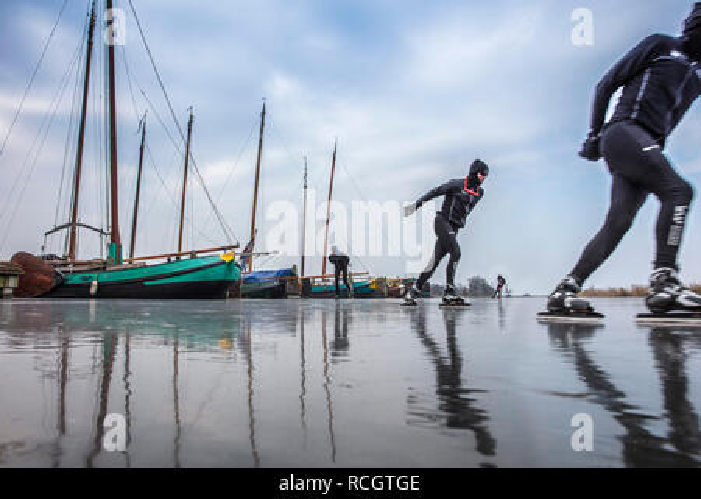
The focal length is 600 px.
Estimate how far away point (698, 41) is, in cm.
392.6
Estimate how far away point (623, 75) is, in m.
4.030
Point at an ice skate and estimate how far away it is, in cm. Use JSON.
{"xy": [569, 304], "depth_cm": 409.1}
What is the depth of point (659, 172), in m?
3.887
